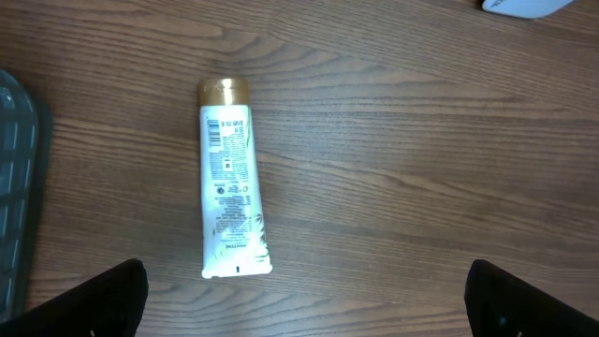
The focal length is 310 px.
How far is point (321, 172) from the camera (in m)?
0.351
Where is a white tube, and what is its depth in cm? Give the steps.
Position in the image: (236, 249)
Edge pixels: (223, 78), (237, 275)
Span in pixels = sqrt((237 - 223)**2 + (275 - 78)**2) = 197 px
True span ~ 20.9 cm
Depth = focal length * true span / span in pixels = 310 * 20.9 / 197 = 32.9 cm
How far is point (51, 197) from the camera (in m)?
0.312
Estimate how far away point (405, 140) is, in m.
0.363
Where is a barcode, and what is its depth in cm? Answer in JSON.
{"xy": [212, 123], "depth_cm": 29.0}
